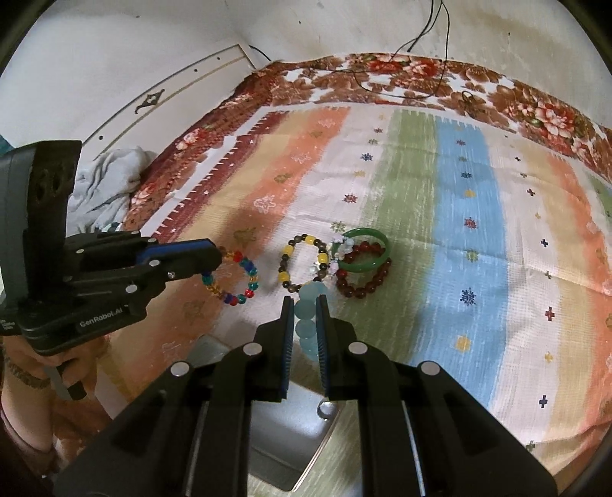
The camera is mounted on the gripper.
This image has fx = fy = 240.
Seen from the camera, pixel (264, 336) lies at a depth of 8.9 cm.
Between pixel (119, 307) and pixel (379, 224), the distance is 30.7 cm.
Pixel (358, 320) has a depth from the camera of 24.7 cm.
Pixel (119, 307) appears at a camera distance of 8.5 cm.
Measured from the camera, the farther of pixel (329, 390) and pixel (347, 152) is pixel (347, 152).
Along the camera's viewing axis, pixel (379, 224) is 31.6 cm out.
The camera sees pixel (126, 330) at a depth of 28.6 cm.
